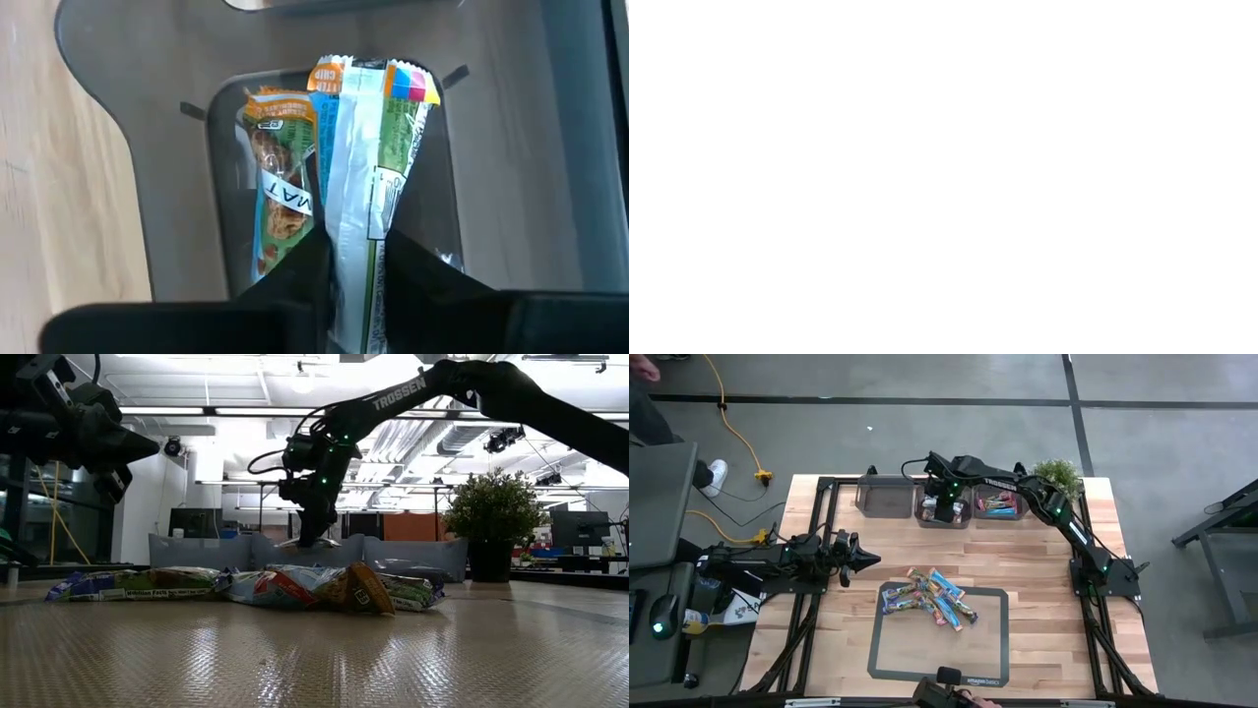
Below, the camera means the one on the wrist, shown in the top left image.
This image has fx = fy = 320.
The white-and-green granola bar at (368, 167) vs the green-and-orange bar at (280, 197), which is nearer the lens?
Pretty sure it's the white-and-green granola bar.
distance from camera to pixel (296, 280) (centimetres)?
Approximately 6.5 centimetres.
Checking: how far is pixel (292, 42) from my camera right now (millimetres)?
That's 166 millimetres.
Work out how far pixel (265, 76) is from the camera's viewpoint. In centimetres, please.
It's 16.6 centimetres away.
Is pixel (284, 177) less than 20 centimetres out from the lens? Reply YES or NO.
YES
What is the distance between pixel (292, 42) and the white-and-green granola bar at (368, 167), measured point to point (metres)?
Just about 0.109 metres.
